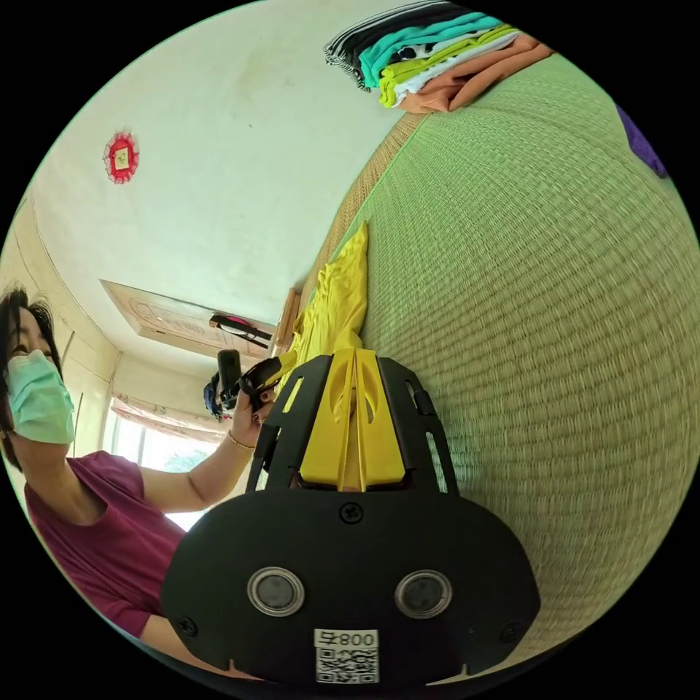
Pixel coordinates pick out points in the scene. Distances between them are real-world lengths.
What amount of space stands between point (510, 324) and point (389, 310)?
5.13 inches

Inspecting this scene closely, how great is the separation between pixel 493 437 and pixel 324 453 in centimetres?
7.8

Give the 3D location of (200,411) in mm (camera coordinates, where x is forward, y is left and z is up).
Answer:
(2664, 2471, -899)

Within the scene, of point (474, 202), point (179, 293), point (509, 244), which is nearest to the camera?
point (509, 244)

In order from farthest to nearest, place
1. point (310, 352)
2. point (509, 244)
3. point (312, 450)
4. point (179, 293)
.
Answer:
point (179, 293) > point (310, 352) > point (509, 244) > point (312, 450)

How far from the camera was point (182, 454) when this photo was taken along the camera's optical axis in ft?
7.96

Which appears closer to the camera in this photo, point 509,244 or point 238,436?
point 509,244

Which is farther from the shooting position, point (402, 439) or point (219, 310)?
point (219, 310)

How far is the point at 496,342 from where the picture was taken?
0.297ft

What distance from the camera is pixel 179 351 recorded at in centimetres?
200.7

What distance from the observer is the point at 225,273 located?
955mm

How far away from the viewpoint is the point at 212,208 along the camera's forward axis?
1.969 feet

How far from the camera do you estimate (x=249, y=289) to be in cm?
107.5

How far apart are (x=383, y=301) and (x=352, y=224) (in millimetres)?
330

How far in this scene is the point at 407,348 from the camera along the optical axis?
0.533 feet

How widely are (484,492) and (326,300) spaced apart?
1.358ft

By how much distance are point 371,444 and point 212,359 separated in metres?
2.70

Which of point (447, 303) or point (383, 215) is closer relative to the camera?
point (447, 303)

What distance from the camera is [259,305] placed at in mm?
1207

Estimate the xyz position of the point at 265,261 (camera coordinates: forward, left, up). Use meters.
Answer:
(0.891, 0.437, 0.464)

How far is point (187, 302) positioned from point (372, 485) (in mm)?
1731

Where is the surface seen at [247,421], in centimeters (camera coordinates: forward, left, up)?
(31.6, 18.4, -11.5)

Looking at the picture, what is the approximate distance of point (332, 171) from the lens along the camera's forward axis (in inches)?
20.34
